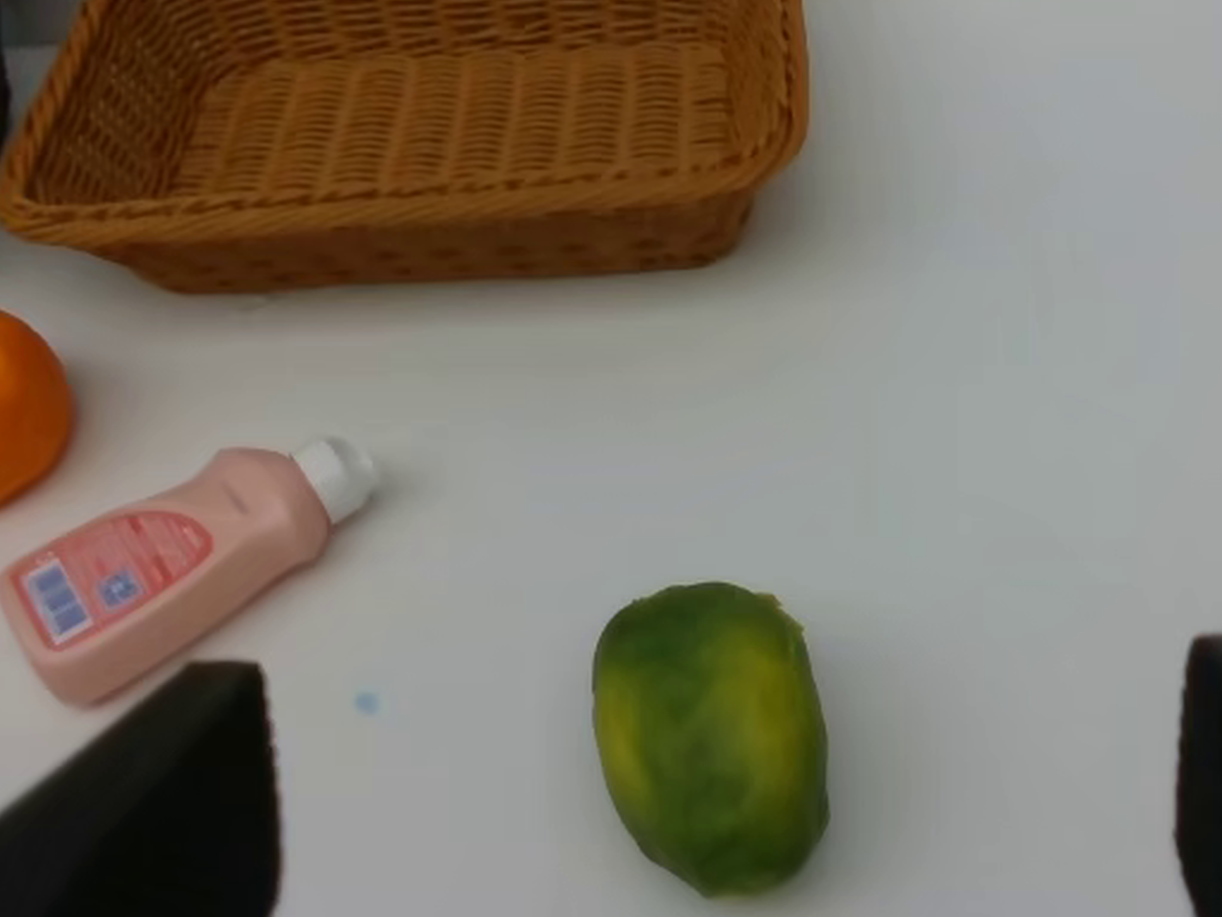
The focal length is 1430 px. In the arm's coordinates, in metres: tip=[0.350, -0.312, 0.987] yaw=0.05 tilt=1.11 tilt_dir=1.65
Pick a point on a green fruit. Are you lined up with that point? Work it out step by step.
Green fruit: at (714, 736)
Going straight down, the gripper lands: below the picture
Error right in the picture ≈ -0.010 m
Error up in the picture ≈ 0.108 m
Picture right, in the arm's axes = (cos(yaw), sin(yaw)) = (cos(0.05), sin(0.05)) = (0.999, 0.050)
Picture up, in the arm's axes = (-sin(yaw), cos(yaw)) = (-0.050, 0.999)
Move = error right · picture right + error up · picture up = -0.010 · (0.999, 0.050) + 0.108 · (-0.050, 0.999) = (-0.015, 0.107) m
New position = tip + move = (0.350, -0.312) + (-0.015, 0.107) = (0.335, -0.205) m
Distance to move = √((-0.015)² + 0.107²) = 0.108 m
Lined up (within 0.02 m)? 0.108 ≥ 0.02, so no
